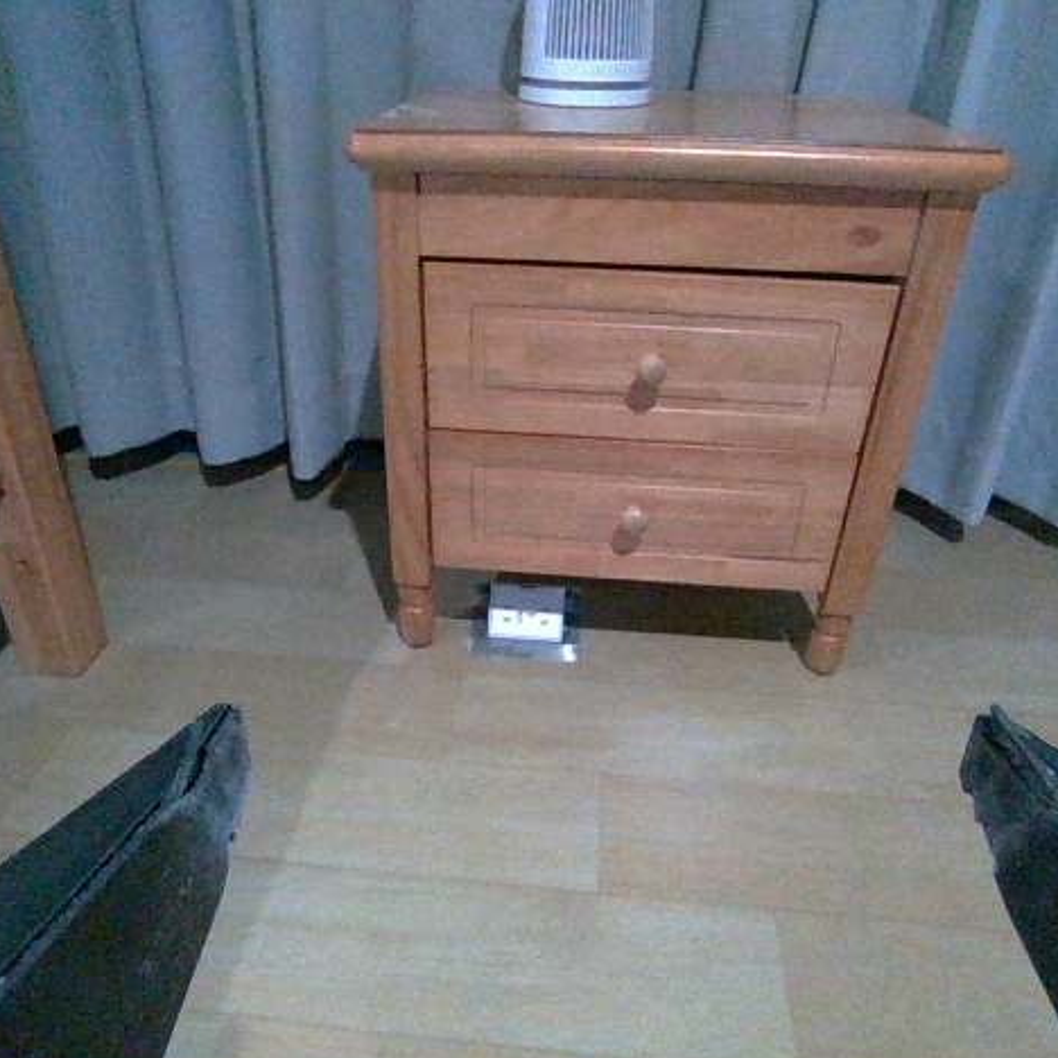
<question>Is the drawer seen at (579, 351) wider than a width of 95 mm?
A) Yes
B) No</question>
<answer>A) Yes</answer>
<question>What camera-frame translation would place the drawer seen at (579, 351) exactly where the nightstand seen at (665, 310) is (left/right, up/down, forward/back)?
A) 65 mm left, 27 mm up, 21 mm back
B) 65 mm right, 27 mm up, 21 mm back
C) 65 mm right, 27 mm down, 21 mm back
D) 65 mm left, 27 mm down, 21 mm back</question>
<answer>B) 65 mm right, 27 mm up, 21 mm back</answer>
